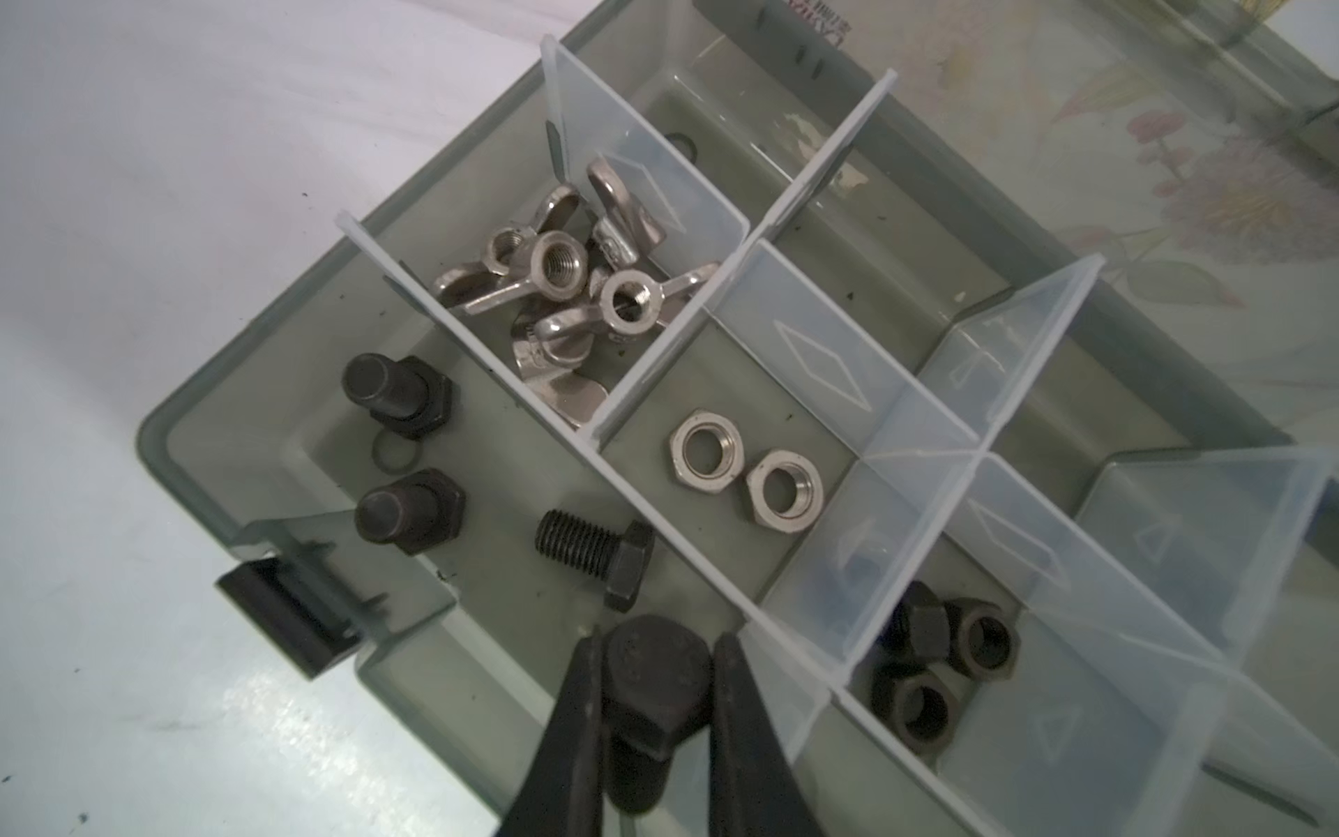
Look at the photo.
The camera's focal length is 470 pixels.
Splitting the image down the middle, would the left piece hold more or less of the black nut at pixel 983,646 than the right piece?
less

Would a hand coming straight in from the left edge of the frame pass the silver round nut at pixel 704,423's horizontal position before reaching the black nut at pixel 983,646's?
yes

